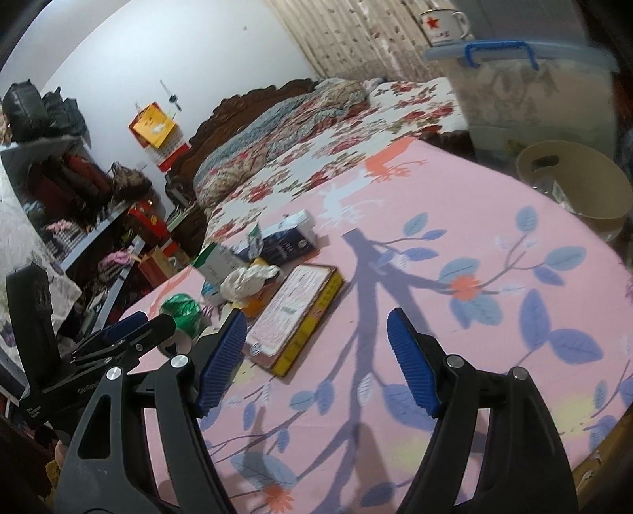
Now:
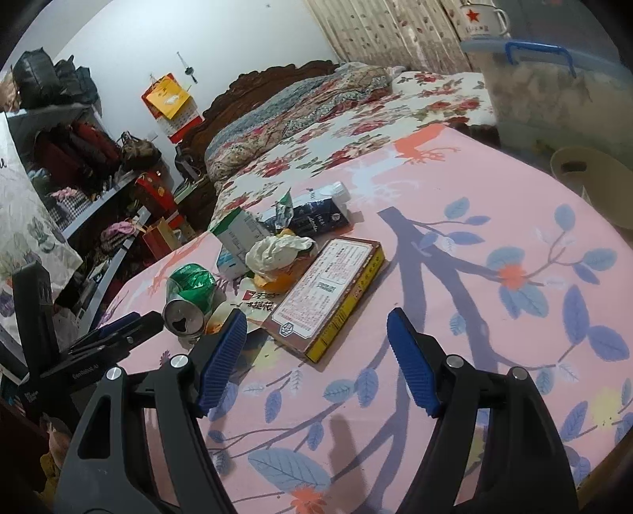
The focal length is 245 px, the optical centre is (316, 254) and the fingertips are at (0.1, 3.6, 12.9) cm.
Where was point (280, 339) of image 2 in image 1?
[252, 358]
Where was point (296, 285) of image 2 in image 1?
[265, 310]
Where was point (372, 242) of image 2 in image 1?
[329, 267]
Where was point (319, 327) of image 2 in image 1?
[281, 346]
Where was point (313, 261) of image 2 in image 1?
[279, 287]
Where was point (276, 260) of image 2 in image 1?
[246, 288]
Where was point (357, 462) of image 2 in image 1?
[318, 463]
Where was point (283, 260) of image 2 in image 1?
[252, 288]
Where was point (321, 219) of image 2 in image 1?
[290, 246]
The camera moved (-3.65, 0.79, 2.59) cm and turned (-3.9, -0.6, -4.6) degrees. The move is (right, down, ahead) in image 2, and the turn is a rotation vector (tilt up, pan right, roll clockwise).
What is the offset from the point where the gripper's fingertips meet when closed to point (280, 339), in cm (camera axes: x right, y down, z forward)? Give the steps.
Same point in image 1: (252, 358)
Lens distortion: too large to triangulate
Depth ≈ 19.1 cm
Right of the camera ≈ -2.9 cm
Down from the camera ≈ 7.1 cm
Offset = (right, down, depth) - fingertips = (-2.9, 7.1, 19.1) - (0.1, 3.6, 12.9) = (-3.0, 3.5, 6.2) cm
Would closing now pinch that exact spot? no
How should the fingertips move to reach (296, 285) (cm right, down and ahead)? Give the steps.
Same point in image 1: (265, 310)
Lens distortion: too large to triangulate
Depth ≈ 22.7 cm
Right of the camera = (x - centre x) * depth / focal length = (296 - 316) * 22.7 / 245 = -1.9 cm
Down from the camera = (y - centre y) * depth / focal length = (285 - 254) * 22.7 / 245 = 2.9 cm
Offset = (right, down, depth) - fingertips = (-1.9, 2.9, 22.7) - (0.1, 3.6, 12.9) = (-2.0, -0.7, 9.8) cm
Would closing now pinch that exact spot? no
